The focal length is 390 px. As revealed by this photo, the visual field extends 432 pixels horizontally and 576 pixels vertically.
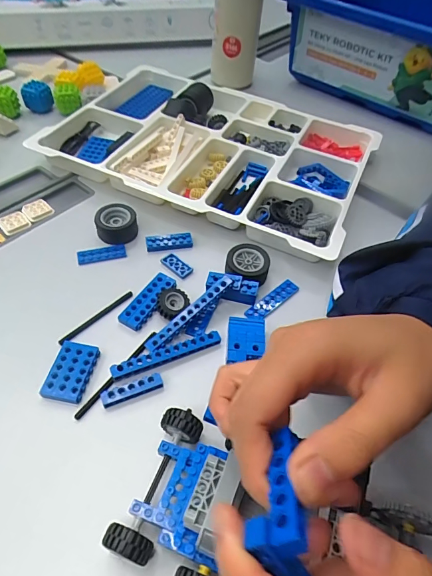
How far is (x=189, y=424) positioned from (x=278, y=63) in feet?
2.188

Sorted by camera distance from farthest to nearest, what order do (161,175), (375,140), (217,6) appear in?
(217,6), (375,140), (161,175)

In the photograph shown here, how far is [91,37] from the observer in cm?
69.9

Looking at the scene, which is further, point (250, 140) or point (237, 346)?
point (250, 140)

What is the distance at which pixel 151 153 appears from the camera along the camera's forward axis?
496 millimetres

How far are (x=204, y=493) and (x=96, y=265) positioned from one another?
24.8 cm

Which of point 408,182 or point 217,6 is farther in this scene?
point 217,6

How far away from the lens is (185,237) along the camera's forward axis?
41.7 centimetres

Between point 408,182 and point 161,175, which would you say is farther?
point 408,182

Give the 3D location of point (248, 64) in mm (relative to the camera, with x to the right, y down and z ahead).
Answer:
(55, -375, 659)

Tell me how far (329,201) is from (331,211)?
0.012 meters

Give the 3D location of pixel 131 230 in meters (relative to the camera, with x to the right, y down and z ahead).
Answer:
(-0.090, -0.061, 0.415)

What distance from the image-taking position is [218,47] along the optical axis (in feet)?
2.048

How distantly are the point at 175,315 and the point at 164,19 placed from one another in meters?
0.641

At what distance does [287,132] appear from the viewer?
0.517 metres

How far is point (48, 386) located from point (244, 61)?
0.588m

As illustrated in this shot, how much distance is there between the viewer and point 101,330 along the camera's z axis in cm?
34.5

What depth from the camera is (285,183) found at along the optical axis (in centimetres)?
45.0

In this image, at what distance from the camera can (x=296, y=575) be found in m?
0.121

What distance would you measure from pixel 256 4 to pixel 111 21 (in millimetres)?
278

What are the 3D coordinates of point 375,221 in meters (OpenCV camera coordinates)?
(0.196, -0.082, 0.479)

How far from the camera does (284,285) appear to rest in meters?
0.390

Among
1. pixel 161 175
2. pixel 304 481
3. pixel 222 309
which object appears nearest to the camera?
pixel 304 481
